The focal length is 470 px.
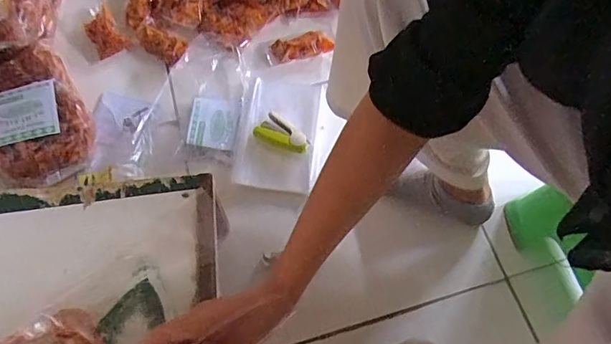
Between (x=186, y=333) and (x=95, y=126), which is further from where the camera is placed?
(x=95, y=126)

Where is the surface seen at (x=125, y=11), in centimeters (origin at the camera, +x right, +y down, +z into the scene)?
(-32.9, -29.5, 86.0)

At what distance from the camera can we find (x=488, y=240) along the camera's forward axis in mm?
674

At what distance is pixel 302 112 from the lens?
77.0cm

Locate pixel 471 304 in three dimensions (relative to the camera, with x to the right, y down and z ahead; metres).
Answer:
(0.226, 0.180, 0.639)

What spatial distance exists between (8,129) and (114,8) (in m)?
0.30

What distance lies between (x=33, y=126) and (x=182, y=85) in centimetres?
23.5

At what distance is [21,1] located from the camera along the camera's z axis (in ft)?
2.52

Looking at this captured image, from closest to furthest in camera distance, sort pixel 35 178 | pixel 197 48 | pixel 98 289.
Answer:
pixel 98 289 < pixel 35 178 < pixel 197 48

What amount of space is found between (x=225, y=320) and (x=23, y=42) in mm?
634

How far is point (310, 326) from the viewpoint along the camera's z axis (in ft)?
2.06

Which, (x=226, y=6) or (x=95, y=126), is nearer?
(x=95, y=126)

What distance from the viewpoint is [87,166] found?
734 millimetres

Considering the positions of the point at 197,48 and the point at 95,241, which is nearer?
the point at 95,241

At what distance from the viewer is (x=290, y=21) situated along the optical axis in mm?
861

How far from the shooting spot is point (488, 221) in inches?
27.09

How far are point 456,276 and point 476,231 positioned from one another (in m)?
0.07

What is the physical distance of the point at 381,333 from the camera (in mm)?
630

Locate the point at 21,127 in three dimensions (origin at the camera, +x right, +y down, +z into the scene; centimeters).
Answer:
(-42.7, -6.6, 70.6)

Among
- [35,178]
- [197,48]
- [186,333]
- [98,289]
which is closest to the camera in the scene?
[186,333]

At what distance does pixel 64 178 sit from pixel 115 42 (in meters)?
0.27

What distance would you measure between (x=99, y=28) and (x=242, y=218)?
46.1cm

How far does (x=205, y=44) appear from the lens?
0.81 metres
